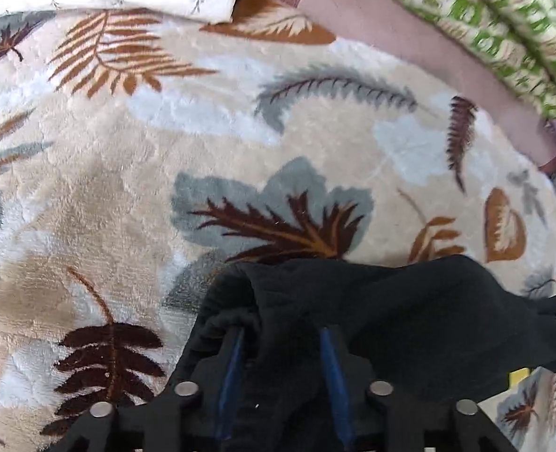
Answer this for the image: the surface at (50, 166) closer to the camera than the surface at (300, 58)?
yes
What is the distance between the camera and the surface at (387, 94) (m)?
approx. 0.305 m
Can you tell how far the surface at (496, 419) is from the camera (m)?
approx. 0.205 m
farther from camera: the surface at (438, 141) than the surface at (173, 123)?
yes
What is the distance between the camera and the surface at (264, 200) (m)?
approx. 0.198 m
